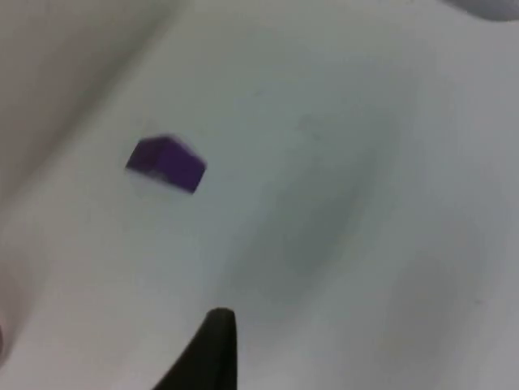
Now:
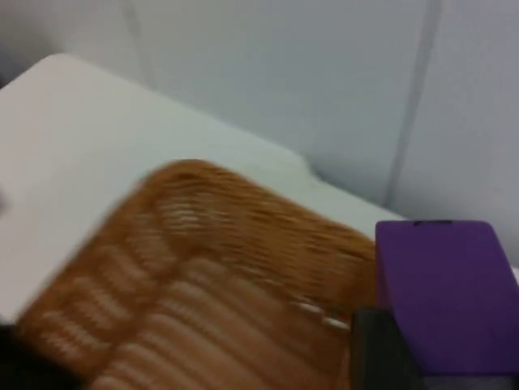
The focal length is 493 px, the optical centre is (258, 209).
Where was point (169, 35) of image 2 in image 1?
out of view
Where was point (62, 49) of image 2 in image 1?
out of view
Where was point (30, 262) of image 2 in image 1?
out of view
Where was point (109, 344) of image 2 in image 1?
out of view
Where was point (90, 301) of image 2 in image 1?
out of view
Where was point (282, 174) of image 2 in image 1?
out of view
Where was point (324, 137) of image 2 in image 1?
out of view
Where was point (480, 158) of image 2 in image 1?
out of view
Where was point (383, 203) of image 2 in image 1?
out of view
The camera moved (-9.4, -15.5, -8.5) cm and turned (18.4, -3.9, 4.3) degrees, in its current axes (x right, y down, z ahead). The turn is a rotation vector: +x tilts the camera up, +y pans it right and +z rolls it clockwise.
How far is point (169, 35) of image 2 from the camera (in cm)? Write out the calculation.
In image 1: out of view, so can't triangulate
Depth ≈ 65.6 cm
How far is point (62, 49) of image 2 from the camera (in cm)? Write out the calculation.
In image 1: out of view, so can't triangulate
Depth ≈ 85.1 cm
